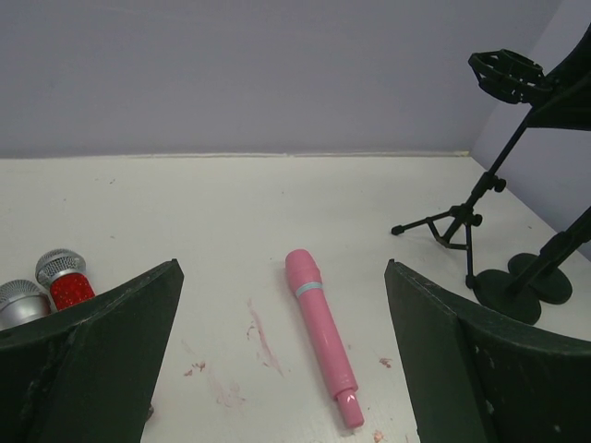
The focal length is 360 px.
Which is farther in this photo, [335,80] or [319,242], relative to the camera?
[335,80]

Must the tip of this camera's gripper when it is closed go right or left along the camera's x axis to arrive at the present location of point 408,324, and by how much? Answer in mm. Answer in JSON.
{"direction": "right", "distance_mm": 43}

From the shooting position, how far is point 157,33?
1.808 feet

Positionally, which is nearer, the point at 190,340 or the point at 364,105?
the point at 190,340

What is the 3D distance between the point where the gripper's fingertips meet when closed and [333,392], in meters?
0.308

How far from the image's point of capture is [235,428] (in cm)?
36.8

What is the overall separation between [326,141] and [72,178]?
0.501 metres

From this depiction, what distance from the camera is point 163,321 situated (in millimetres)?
132

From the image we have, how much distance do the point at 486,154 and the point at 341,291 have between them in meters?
0.689

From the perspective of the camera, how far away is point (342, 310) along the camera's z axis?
509 millimetres

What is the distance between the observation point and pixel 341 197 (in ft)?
2.318

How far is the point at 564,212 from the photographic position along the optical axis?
2.652 ft

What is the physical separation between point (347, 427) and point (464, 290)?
0.319 metres

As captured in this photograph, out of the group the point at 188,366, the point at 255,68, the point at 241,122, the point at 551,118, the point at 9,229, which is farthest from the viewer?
the point at 241,122

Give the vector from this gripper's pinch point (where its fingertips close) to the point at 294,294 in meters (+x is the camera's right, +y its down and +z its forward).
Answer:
(0.001, 0.078, 0.361)

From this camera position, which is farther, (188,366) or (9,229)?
(9,229)

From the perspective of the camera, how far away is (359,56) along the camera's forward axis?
0.697 metres

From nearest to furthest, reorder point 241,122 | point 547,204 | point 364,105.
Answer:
point 241,122, point 364,105, point 547,204

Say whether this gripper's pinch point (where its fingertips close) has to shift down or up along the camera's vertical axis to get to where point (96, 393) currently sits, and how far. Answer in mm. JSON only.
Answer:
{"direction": "down", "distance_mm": 23}

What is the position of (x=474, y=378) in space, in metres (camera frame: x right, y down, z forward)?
(0.037, 0.032, 0.076)

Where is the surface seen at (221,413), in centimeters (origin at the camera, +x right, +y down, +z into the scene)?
(-8.0, 19.6, 37.6)

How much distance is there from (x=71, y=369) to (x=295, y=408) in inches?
14.27

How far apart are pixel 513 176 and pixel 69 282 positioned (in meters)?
0.967

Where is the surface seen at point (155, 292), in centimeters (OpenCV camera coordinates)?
(-4.9, 2.3, 12.5)

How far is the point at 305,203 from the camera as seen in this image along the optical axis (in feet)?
2.193

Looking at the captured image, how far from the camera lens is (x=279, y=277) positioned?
52.8 centimetres

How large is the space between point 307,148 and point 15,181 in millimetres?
532
